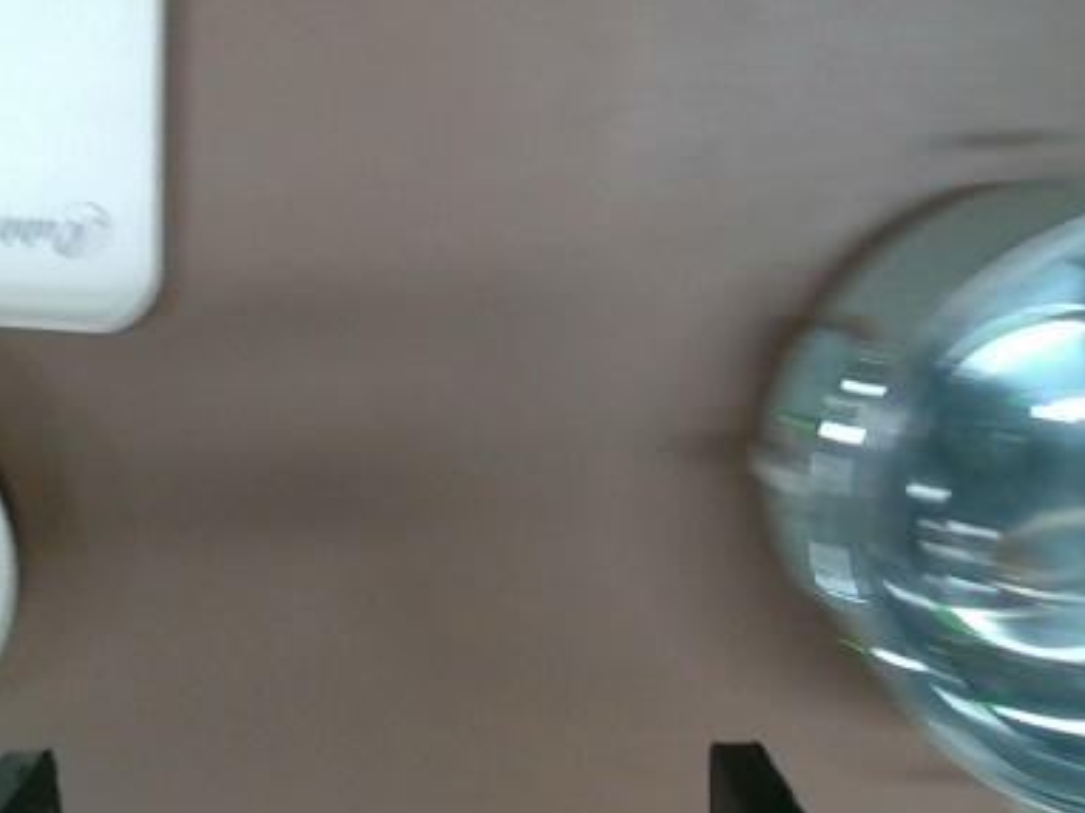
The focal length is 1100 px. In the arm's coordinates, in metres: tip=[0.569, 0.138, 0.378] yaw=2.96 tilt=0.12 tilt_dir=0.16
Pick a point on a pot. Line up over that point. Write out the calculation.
Pot: pixel (1060, 447)
Where the gripper would land: (518, 364)
Gap right in the image ~ 0.239 m
Gap up in the image ~ -0.028 m
Image right, in the arm's axes = (cos(yaw), sin(yaw)) = (cos(2.96), sin(2.96)) = (-0.984, 0.181)
Image up, in the arm's axes = (-sin(yaw), cos(yaw)) = (-0.181, -0.984)
Move = gap right * image right + gap up * image up = 0.239 * (-0.984, 0.181) + (-0.028) * (-0.181, -0.984) = (-0.230, 0.071) m
Goal = tip + move = (0.569, 0.138) + (-0.230, 0.071) = (0.339, 0.209) m
Length of the move = sqrt((-0.230)**2 + 0.071**2) = 0.241 m
Lined up already (within 0.02 m)? 0.241 >= 0.02, so no
